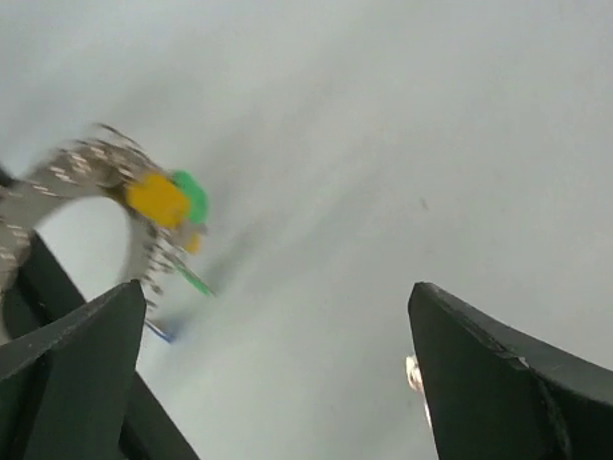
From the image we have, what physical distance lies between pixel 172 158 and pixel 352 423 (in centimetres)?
26.5

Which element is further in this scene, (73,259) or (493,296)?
(73,259)

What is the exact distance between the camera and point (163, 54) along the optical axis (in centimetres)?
49.5

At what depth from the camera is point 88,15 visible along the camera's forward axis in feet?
1.737

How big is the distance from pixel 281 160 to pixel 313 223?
63 millimetres

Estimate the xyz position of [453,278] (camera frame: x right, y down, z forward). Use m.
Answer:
(0.105, 0.034, 0.379)

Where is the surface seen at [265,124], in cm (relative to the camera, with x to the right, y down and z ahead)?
(-3.5, -9.1, 45.0)

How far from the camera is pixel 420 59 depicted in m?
0.444

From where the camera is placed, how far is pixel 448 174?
1.331ft

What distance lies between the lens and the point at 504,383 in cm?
8.8

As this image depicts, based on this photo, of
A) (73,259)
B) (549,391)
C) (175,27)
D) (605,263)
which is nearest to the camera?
(549,391)

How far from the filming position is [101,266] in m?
0.432

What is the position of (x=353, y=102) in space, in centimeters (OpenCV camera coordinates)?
(3.9, -10.8, 44.2)

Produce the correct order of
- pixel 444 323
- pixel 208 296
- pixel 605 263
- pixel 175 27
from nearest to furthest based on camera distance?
pixel 444 323 → pixel 605 263 → pixel 208 296 → pixel 175 27

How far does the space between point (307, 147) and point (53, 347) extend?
0.358m

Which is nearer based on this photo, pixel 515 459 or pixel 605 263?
pixel 515 459

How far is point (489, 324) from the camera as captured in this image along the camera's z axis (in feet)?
0.360

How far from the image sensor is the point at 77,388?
0.098m

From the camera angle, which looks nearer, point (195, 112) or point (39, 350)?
point (39, 350)

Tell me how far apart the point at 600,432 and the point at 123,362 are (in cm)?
10.3

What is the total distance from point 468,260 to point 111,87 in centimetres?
36.2

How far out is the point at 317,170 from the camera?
1.401ft
